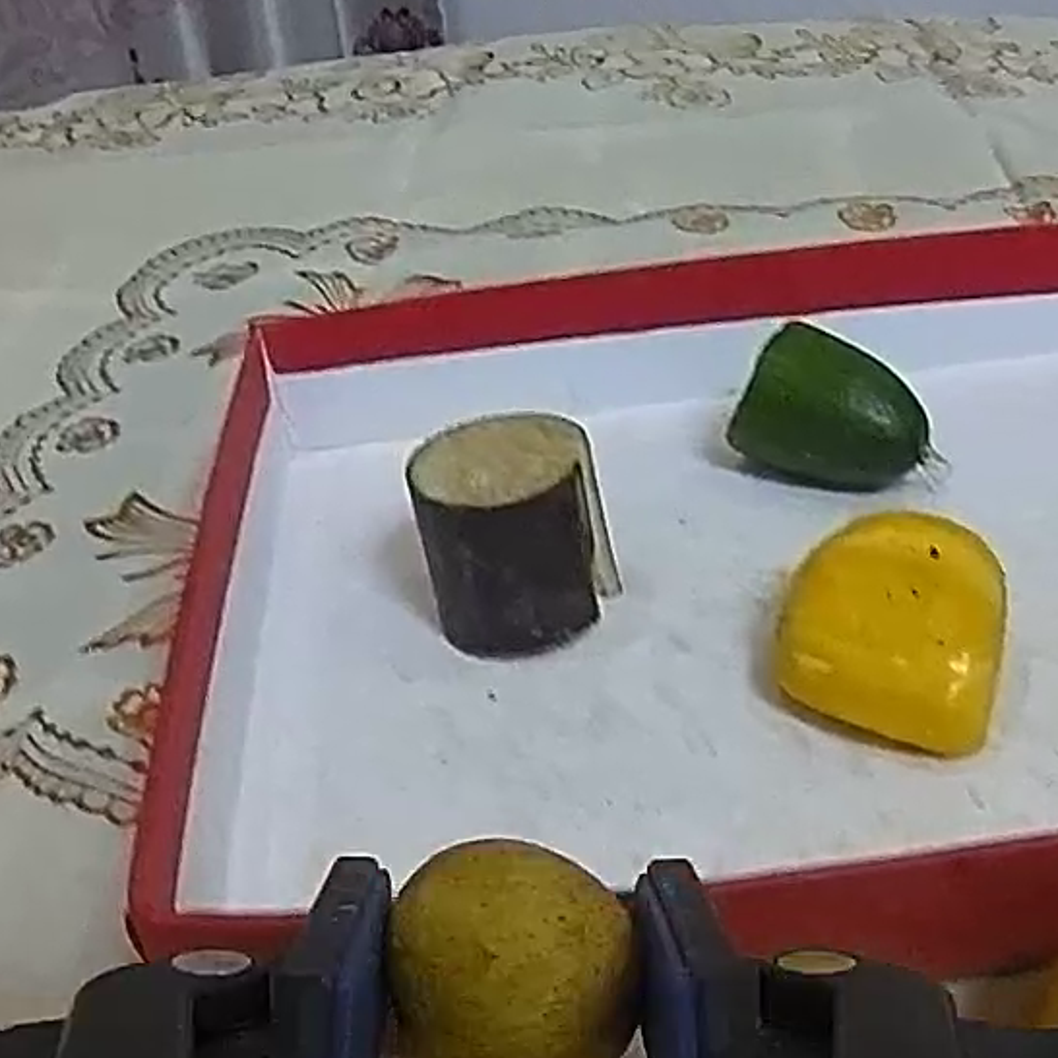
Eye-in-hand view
**Question:** In standard image coordinates, where y grows downward, which of the small brown round fruit near x=516, y=975 or the upright cylinder near x=506, y=539 has the larger y value?
**Answer:** The small brown round fruit.

**Question:** If the upright cylinder near x=506, y=539 were moved to exactly where the small brown round fruit near x=516, y=975 is, would it look bigger in the photo?
**Answer:** Yes.

**Question:** Does the small brown round fruit near x=516, y=975 miss out on being the more distant of it and the upright cylinder near x=506, y=539 from the lens?
**Answer:** Yes.

